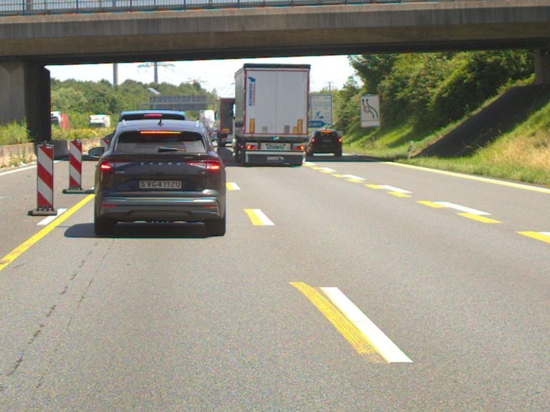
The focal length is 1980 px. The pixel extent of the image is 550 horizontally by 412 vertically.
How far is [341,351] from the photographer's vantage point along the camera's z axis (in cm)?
1358

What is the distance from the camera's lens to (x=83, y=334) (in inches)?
559

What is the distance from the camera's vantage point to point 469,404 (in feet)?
35.9

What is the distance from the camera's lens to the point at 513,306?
1703 centimetres

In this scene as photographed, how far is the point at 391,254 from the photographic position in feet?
78.1

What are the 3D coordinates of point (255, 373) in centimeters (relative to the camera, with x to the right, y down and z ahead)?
(-12, 102, 1223)

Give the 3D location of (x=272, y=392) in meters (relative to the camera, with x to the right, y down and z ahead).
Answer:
(-0.01, 1.06, 11.38)

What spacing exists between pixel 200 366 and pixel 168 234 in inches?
579

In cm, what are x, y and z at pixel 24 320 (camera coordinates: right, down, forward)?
(-194, 88, 1526)

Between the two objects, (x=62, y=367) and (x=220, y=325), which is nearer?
(x=62, y=367)

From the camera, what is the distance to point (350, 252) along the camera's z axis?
24.1 m

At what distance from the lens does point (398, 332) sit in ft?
48.5

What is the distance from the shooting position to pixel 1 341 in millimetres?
13891

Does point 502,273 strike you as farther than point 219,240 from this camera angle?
No

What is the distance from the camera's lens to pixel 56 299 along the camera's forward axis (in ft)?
56.1

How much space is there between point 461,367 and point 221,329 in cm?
271

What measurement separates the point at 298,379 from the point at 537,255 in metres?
12.2

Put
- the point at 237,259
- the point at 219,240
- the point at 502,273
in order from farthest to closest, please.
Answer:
the point at 219,240 > the point at 237,259 > the point at 502,273

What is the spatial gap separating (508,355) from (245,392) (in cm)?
270

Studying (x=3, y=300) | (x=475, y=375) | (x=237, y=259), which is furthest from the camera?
(x=237, y=259)

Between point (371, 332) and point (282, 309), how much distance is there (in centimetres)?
193

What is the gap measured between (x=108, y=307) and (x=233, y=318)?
1.29 m

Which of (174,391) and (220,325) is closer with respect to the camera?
(174,391)
